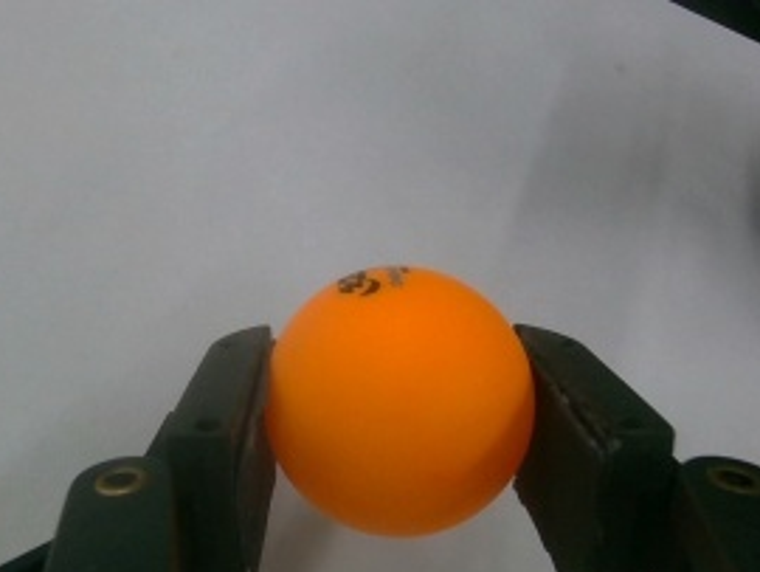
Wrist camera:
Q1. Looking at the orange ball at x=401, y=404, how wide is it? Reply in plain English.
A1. For the orange ball at x=401, y=404, the width is 3.3 cm.

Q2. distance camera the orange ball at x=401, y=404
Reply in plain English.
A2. In this image, the depth of the orange ball at x=401, y=404 is roughly 6.7 cm.

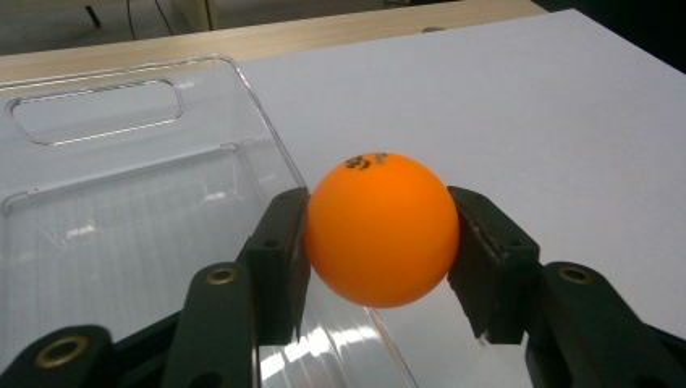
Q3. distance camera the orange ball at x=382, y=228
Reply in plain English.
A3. In this image, the depth of the orange ball at x=382, y=228 is roughly 6.8 cm.

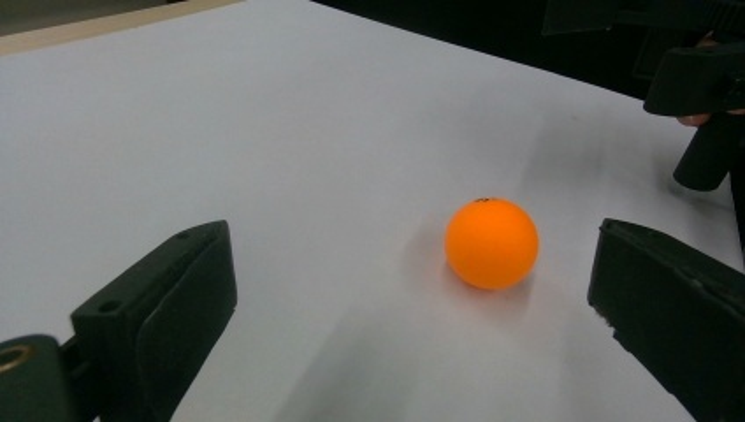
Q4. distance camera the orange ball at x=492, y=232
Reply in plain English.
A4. In this image, the depth of the orange ball at x=492, y=232 is roughly 15.6 cm.

